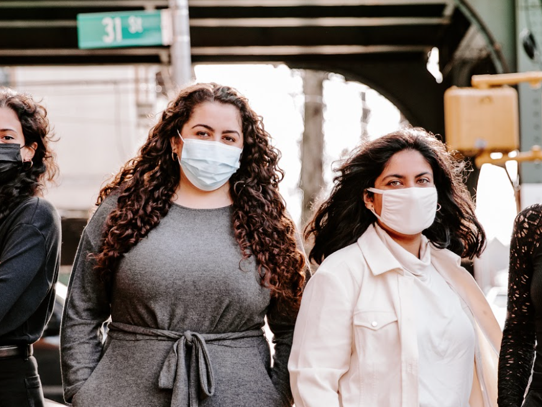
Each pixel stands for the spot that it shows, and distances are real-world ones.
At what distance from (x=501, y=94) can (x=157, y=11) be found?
127 inches

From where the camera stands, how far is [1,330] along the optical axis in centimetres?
394

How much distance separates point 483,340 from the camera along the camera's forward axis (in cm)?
399

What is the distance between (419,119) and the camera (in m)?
18.1

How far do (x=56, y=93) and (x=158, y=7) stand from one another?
11.3 m

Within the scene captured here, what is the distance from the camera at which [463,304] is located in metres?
3.91

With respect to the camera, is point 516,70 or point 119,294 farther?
point 516,70

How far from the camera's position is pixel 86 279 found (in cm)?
384

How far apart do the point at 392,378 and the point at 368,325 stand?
0.70 ft

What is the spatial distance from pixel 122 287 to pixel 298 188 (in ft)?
115

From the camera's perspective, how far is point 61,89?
26.1 meters

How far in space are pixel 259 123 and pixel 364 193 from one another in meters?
0.52

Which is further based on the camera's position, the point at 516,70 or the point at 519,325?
the point at 516,70

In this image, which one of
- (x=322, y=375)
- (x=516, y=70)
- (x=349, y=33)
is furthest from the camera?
(x=349, y=33)

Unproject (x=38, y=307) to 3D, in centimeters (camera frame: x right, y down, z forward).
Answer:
(-98, 44, 415)

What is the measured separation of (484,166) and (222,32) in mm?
7590

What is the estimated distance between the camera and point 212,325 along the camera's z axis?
3701mm

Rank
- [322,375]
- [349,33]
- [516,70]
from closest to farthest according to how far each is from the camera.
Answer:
1. [322,375]
2. [516,70]
3. [349,33]

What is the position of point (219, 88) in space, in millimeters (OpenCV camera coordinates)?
(-210, -467, 3974)

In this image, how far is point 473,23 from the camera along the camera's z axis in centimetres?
1181

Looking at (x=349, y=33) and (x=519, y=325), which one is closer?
(x=519, y=325)

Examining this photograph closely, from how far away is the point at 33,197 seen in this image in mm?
4242

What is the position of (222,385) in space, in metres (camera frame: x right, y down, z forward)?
(-0.18, 0.68, 3.66)
